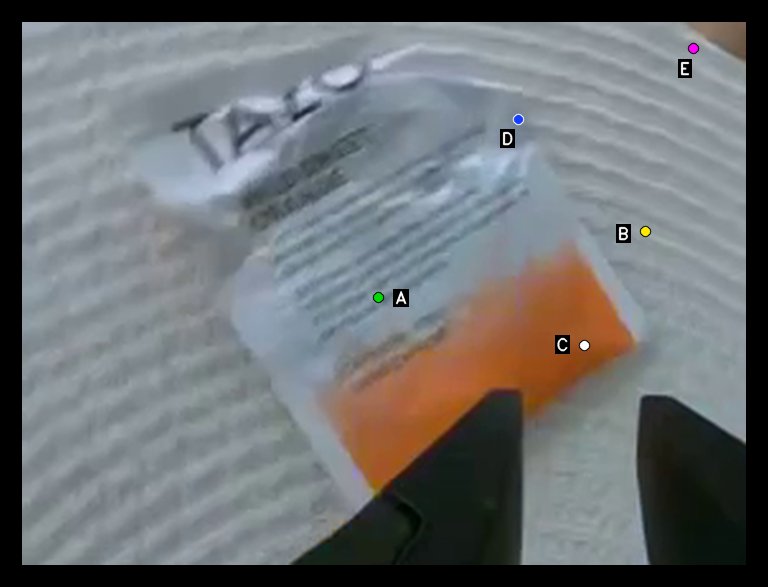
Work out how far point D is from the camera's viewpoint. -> About 158 millimeters
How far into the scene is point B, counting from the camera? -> About 159 millimeters
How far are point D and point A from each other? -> About 45 millimeters
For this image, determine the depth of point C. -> About 153 millimeters
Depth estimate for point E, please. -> About 169 millimeters
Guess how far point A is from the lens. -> About 149 millimeters
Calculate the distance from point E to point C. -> About 71 millimeters
